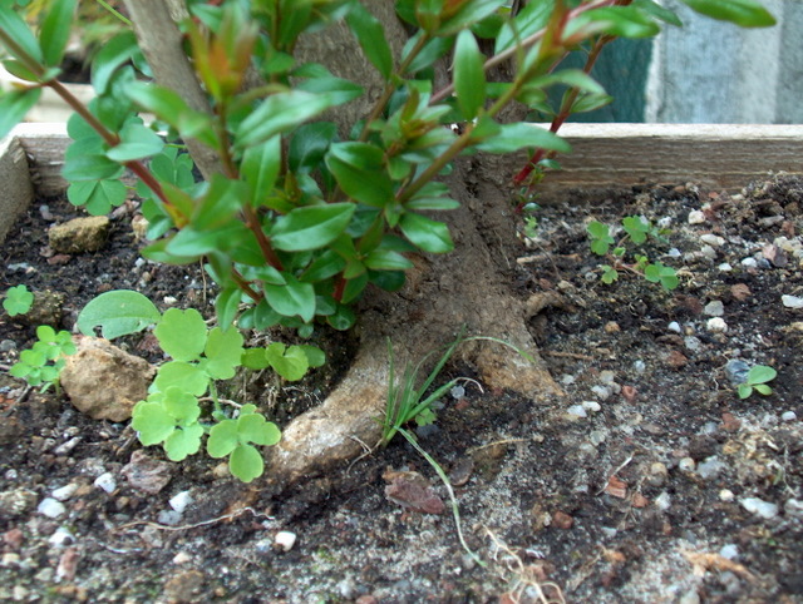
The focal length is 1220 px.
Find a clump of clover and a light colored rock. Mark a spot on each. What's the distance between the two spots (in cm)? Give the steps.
Clump of clover: pixel (198, 380), depth ~ 34.0 cm
Light colored rock: pixel (106, 380), depth ~ 35.9 cm
Gap in the image plane ~ 3.1 cm
Depth gap = 35.9 - 34.0 = 1.9 cm
Straight-line distance = sqrt(gap in the image plane**2 + depth gap**2) = sqrt(3.1**2 + 1.9**2) = 3.6 cm
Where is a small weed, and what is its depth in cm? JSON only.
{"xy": [620, 249], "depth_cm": 42.9}
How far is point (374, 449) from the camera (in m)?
0.351
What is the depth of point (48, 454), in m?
0.345
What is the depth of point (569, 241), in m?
0.463
